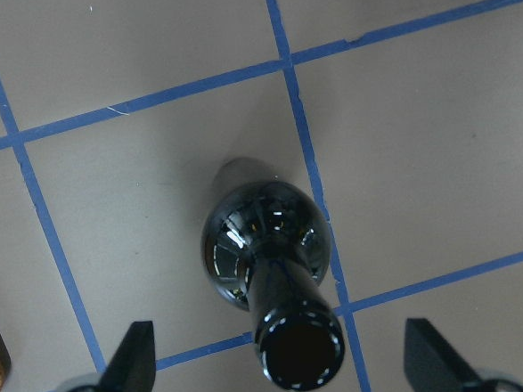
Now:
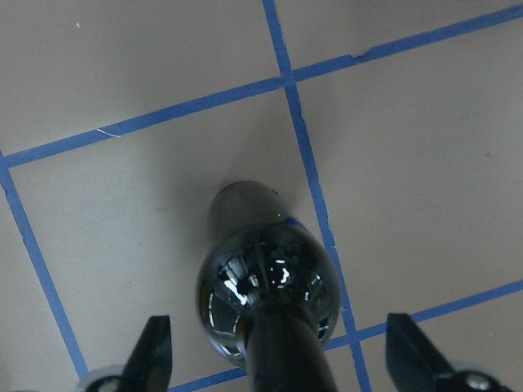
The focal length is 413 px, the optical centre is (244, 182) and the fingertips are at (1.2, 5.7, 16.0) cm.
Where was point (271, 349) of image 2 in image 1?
[268, 280]
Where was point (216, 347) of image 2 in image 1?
[222, 294]
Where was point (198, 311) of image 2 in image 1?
[204, 264]
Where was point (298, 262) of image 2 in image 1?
[294, 215]
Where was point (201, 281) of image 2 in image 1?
[205, 236]
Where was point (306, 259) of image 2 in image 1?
[301, 213]
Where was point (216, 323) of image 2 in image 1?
[220, 271]
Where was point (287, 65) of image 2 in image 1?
[286, 49]
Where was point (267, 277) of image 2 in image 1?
[265, 227]
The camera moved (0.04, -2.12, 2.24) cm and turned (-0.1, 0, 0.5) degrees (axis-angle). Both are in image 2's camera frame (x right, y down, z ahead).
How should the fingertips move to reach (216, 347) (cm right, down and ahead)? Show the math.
In image 1: (222, 294)
Lens distortion: small
Corrected for the turn = (222, 294) rotated by (0.1, 0, -0.5) degrees = (223, 293)
Shift in y = 293 - 347 = -54 px
Pixels from centre = 293 - 182 = 111 px
Depth = (focal length * move down - pixels from centre * move ahead) / shift = (413 * (-2.12) - 111 * 2.24) / (-54) = (-875.56 - 248.64) / (-54) = -1124.2 / (-54) = 20.8 cm
Right of the camera = (x - centre x) * depth / focal length = (216 - 244) * 20.8 / 413 = -1.4 cm
Down from the camera = (y - centre y) * depth / focal length = (347 - 182) * 20.8 / 413 = 8.3 cm
Offset = (right, down, depth) - fingertips = (-1.4, 8.3, 20.8) - (1.2, 5.7, 16.0) = (-2.6, 2.6, 4.8) cm
If I closed now, would that point be between the fingertips? no
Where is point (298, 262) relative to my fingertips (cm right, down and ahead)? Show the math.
In image 1: (294, 215)
Lens distortion: small
Corrected for the turn = (294, 215) rotated by (0.1, 0, -0.5) degrees = (294, 214)
Shift in y = 214 - 262 = -48 px
Pixels from centre = 214 - 182 = 32 px
Depth = (focal length * move down - pixels from centre * move ahead) / shift = (413 * (-2.12) - 32 * 2.24) / (-48) = (-875.56 - 71.68) / (-48) = -947.24 / (-48) = 19.7 cm
Right of the camera = (x - centre x) * depth / focal length = (298 - 244) * 19.7 / 413 = 2.6 cm
Down from the camera = (y - centre y) * depth / focal length = (262 - 182) * 19.7 / 413 = 3.8 cm
Offset = (right, down, depth) - fingertips = (2.6, 3.8, 19.7) - (1.2, 5.7, 16.0) = (1.4, -1.9, 3.7) cm
If I closed now, would that point be between the fingertips? no
